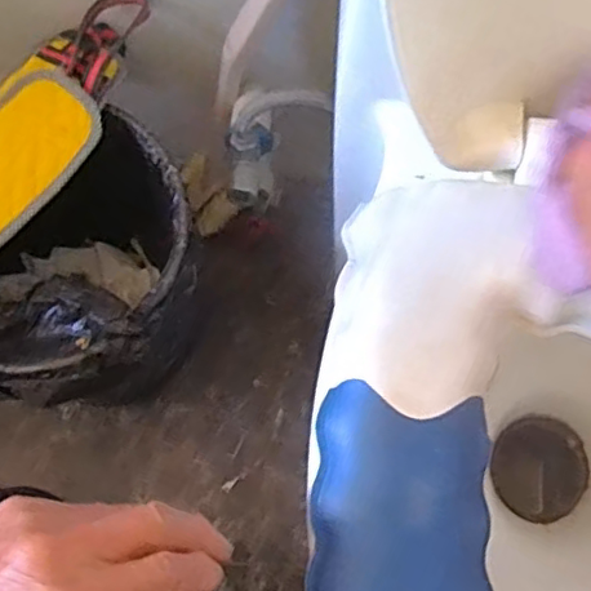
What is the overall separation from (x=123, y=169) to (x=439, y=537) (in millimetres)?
579

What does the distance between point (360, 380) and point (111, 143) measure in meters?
0.507

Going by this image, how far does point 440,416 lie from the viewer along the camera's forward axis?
0.378 meters

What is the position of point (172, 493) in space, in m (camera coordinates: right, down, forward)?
(-0.130, 0.209, 0.771)

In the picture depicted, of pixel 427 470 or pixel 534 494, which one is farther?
pixel 534 494

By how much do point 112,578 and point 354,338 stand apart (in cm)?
17.6

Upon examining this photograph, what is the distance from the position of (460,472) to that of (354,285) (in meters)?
0.116

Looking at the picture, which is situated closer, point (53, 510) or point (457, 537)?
point (53, 510)

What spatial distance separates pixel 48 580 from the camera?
0.279 m

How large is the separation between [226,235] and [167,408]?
204mm

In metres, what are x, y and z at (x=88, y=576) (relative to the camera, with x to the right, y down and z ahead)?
(-0.082, 0.111, 0.287)

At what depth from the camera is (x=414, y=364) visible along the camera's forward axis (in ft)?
1.255

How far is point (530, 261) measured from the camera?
15.77 inches

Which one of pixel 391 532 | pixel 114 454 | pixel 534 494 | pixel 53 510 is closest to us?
pixel 53 510

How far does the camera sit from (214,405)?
0.809m

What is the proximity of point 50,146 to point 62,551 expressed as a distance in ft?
1.319

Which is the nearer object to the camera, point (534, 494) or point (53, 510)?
point (53, 510)

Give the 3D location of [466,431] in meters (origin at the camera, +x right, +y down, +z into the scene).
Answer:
(0.089, 0.071, 0.384)

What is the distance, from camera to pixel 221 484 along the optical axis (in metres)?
0.776

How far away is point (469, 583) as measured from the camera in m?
0.365

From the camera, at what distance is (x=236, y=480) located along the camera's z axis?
0.777m

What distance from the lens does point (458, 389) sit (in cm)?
38.5

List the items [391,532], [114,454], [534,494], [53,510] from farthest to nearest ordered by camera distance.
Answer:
[114,454] → [534,494] → [391,532] → [53,510]
